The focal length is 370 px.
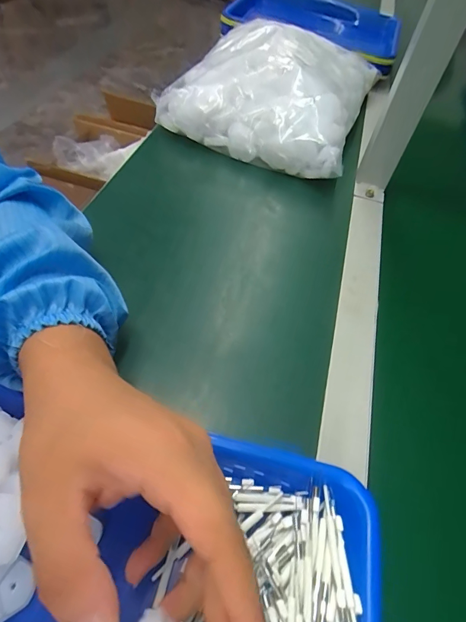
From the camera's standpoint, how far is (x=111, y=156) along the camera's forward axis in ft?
2.537

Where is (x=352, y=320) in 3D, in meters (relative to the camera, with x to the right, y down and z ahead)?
(0.121, 0.009, 0.376)

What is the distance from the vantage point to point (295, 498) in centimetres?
25.2

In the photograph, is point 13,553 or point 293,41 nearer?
point 13,553

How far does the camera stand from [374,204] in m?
0.491

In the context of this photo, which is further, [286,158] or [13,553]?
[286,158]

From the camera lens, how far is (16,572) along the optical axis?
8.50 inches

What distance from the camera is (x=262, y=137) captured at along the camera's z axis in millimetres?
481

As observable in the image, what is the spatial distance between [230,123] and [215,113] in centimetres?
2.7

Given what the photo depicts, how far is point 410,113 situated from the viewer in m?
0.540

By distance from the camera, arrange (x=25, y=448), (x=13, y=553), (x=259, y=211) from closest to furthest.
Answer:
(x=25, y=448)
(x=13, y=553)
(x=259, y=211)

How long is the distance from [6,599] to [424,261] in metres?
0.788

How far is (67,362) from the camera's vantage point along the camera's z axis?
21.1 centimetres

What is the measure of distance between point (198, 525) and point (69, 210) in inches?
11.34

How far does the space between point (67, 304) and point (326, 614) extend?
236 mm

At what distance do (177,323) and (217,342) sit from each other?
41 mm

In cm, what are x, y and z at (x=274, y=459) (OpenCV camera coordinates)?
(2.8, 10.2, 25.5)

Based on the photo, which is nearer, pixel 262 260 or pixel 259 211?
pixel 262 260

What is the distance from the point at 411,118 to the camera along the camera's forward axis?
21.45 inches

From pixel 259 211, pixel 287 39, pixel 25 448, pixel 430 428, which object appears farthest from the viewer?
pixel 430 428

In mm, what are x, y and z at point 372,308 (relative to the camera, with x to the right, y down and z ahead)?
(137, -3, 365)

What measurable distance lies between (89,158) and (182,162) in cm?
39.9

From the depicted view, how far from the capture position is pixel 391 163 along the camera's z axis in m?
0.640
